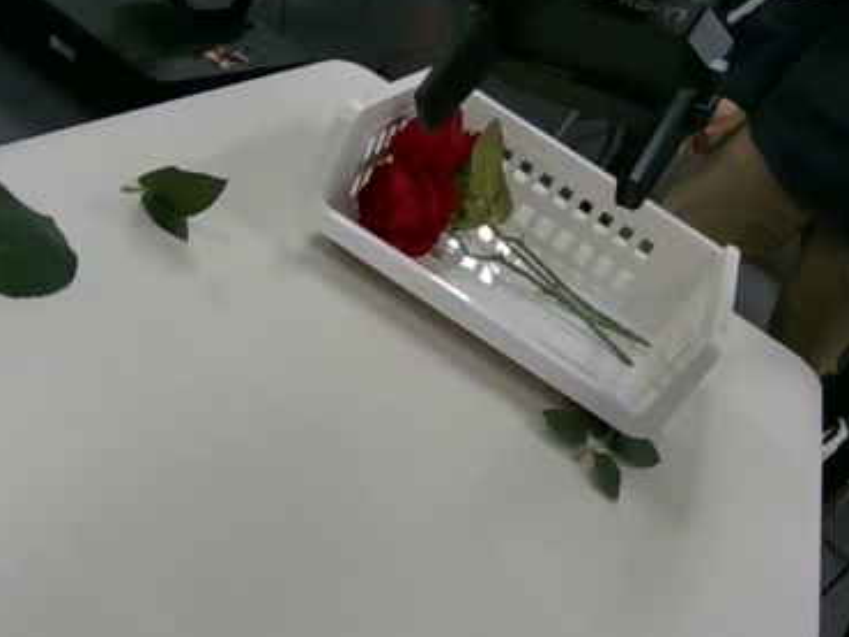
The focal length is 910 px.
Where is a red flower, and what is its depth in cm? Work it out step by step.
Location: (410, 210)
Endpoints: (372, 178), (448, 225)
Span in the image = sqrt((448 - 372)^2 + (225 - 178)^2) = 89 px
True span ≈ 8.2 cm
Depth = focal length * true span / span in the image = 910 * 8.2 / 89 = 83.8 cm
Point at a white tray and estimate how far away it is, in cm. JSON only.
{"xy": [546, 201], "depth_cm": 95.0}
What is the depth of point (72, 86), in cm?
229.9
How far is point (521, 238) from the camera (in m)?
0.96
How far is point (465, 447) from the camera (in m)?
0.67
